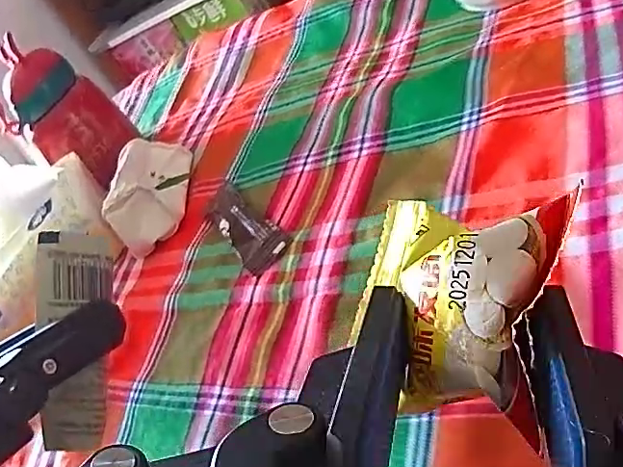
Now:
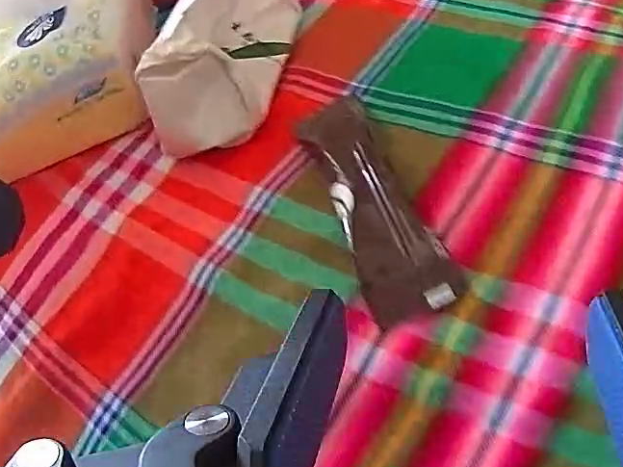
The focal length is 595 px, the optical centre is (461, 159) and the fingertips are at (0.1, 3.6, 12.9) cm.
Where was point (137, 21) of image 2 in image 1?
[94, 196]
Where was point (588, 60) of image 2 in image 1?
[345, 102]
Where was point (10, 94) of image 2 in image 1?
[36, 259]
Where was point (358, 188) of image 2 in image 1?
[233, 222]
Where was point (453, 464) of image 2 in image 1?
[299, 320]
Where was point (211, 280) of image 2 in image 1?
[175, 302]
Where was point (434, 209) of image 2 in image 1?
[273, 213]
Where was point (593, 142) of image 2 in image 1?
[349, 143]
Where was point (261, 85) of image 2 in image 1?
[177, 199]
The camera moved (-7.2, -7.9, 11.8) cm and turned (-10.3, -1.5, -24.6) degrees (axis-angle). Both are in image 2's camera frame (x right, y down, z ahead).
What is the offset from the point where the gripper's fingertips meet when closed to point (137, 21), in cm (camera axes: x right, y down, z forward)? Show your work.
Same point in image 1: (94, 196)
Lens distortion: too large to triangulate
Depth ~ 22.2 cm
Right of the camera ~ -13.8 cm
Down from the camera ~ -5.9 cm
Offset = (right, down, depth) - fingertips = (-13.8, -5.9, 22.2) - (0.1, 3.6, 12.9) = (-13.9, -9.5, 9.3) cm
Would closing now pinch that exact spot? no
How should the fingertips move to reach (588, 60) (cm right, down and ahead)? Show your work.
Same point in image 1: (345, 102)
Lens distortion: small
Without the rotation = (345, 102) rotated by (10.3, 1.5, 24.6) degrees = (415, -47)
Disparity in x = 415 - 588 = -173 px
Pixels from centre = 415 - 461 = -46 px
Depth = (focal length * move right - pixels from centre * move ahead) / disparity = (595 * (-7.2) - (-46) * 11.8) / (-173) = (-4284 - (-542.8)) / (-173) = -3741.2 / (-173) = 21.6 cm
Right of the camera ~ 4.8 cm
Down from the camera ~ -3.7 cm
Offset = (right, down, depth) - fingertips = (4.8, -3.7, 21.6) - (0.1, 3.6, 12.9) = (4.7, -7.3, 8.7) cm
Would closing now pinch that exact spot? no
